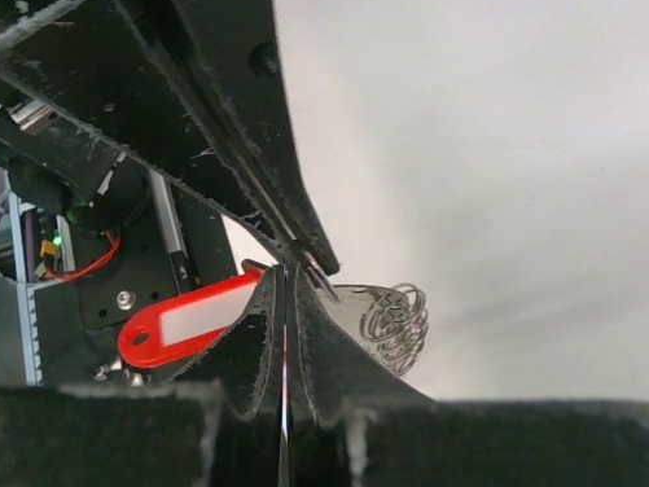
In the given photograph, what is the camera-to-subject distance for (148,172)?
43.6 cm

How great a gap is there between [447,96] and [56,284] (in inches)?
13.73

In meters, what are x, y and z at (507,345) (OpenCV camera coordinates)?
(0.125, 0.069, 0.393)

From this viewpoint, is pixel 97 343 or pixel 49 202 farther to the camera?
pixel 97 343

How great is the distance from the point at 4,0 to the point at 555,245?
0.41 meters

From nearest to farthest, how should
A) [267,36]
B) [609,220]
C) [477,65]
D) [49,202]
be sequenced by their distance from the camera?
[267,36]
[49,202]
[609,220]
[477,65]

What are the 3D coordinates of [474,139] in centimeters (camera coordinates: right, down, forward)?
(12.1, -8.5, 45.6)

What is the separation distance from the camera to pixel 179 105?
0.11 m

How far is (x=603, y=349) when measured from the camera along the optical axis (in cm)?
39.1

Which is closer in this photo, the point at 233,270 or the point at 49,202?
the point at 49,202

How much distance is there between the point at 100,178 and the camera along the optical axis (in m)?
0.33

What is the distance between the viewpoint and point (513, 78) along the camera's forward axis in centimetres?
47.7

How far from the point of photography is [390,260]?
0.42m

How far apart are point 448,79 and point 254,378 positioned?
0.45 meters

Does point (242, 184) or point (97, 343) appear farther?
point (97, 343)

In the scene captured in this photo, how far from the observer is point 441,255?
1.376 ft

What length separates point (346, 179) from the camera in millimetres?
446

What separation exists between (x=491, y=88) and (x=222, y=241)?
0.850 feet

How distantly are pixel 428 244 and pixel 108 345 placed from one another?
244mm

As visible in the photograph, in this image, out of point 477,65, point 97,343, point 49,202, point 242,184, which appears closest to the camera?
point 242,184

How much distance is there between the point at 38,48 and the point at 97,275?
1.178ft

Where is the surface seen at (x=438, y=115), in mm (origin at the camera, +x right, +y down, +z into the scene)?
(94, -106, 466)

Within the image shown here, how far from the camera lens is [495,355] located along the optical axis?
1.283ft
